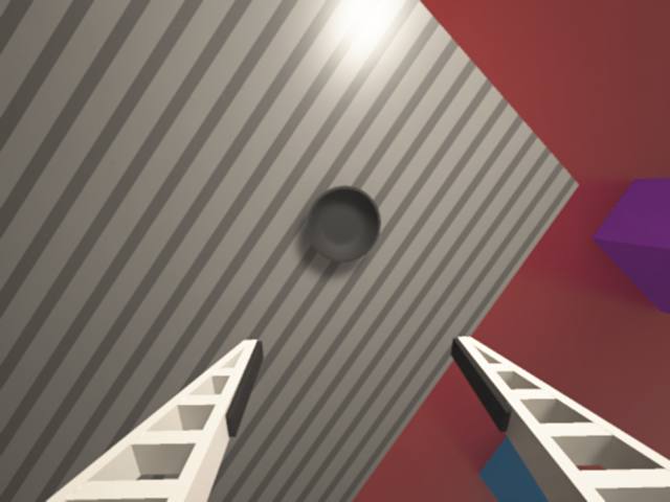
Where along the depth axis is the surface at column 583, row 295, counting from the camera (m)? Roughly is fine.
1.57 metres.
please estimate depth for the surface at column 195, row 348
Give it in m. Roughly is fine.
0.31 metres.
Distance of the bowl at column 343, row 224 from the lens (m)? Roughly is fine.
0.31 metres.
